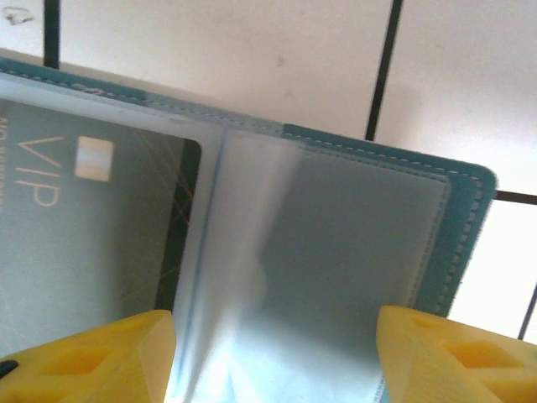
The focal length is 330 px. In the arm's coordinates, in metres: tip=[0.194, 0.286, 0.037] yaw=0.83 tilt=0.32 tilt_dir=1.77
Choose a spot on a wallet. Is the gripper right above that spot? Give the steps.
Wallet: pixel (273, 231)
Where the gripper would land: (268, 309)
Offset right in the image ≈ 0.003 m
Offset up in the image ≈ 0.025 m
Image right, in the arm's axes = (cos(yaw), sin(yaw)) = (cos(0.83), sin(0.83)) = (0.675, 0.738)
Image up, in the arm's axes = (-sin(yaw), cos(yaw)) = (-0.738, 0.675)
Move = offset right × image right + offset up × image up = 0.003 × (0.675, 0.738) + 0.025 × (-0.738, 0.675) = (-0.016, 0.019) m
Target = tip + move = (0.194, 0.286) + (-0.016, 0.019) = (0.178, 0.305) m
Length of the move = √((-0.016)² + 0.019²) = 0.025 m
Lined up (within 0.02 m)? 0.025 ≥ 0.02, so no
